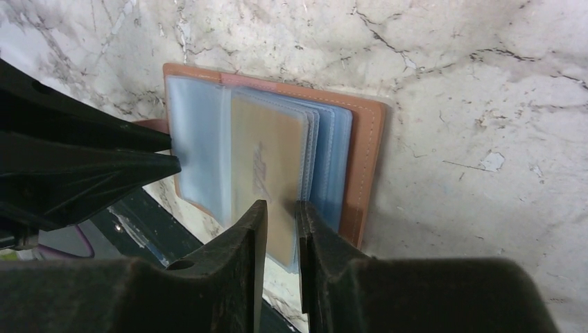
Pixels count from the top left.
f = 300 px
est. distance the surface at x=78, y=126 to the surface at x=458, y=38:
0.195 metres
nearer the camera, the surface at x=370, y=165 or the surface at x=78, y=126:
The surface at x=370, y=165
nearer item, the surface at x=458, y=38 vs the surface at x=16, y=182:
The surface at x=458, y=38
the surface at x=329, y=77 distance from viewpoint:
0.141 metres
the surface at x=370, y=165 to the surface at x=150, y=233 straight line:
0.258 metres
